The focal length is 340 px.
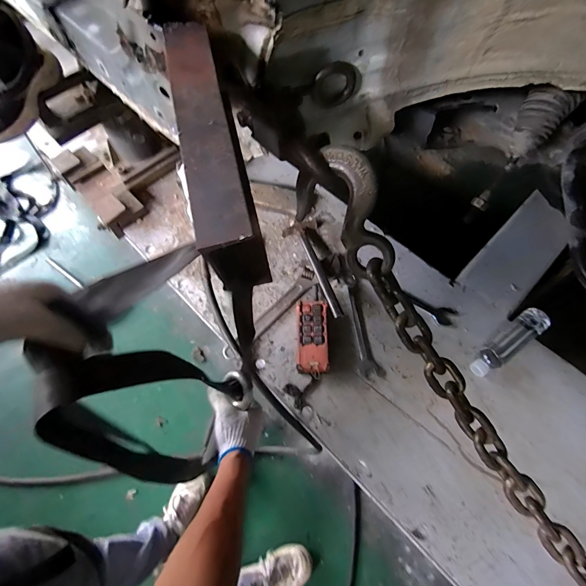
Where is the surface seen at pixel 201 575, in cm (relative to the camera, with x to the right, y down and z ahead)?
(-9.5, 29.2, 35.4)

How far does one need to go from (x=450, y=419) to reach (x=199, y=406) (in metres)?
0.90

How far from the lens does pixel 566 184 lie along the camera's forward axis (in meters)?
0.51

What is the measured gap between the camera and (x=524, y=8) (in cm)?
39.3

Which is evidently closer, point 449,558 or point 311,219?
point 449,558

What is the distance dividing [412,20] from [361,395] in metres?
0.64

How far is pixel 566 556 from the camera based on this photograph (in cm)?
42.2

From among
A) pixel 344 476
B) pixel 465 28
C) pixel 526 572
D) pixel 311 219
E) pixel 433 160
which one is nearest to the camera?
pixel 465 28

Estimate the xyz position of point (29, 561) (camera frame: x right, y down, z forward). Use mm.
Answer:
(-394, 402, 512)

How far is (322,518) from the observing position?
3.564 ft

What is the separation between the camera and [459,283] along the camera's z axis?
85.2 centimetres

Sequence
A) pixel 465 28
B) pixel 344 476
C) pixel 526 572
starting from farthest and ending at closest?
pixel 344 476 > pixel 526 572 > pixel 465 28

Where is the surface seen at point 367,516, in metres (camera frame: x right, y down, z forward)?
(0.235, 0.702, 1.077)

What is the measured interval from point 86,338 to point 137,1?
0.35 m

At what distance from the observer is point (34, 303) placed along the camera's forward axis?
1.086 ft

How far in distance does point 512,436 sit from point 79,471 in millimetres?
1311

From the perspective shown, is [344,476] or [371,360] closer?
[371,360]

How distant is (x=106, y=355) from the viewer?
394mm

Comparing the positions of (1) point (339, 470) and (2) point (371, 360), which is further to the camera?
(1) point (339, 470)

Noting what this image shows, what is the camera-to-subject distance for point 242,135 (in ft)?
1.78

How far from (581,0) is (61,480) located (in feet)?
5.38

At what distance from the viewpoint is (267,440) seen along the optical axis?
1202 mm

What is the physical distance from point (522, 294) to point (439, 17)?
66.1cm
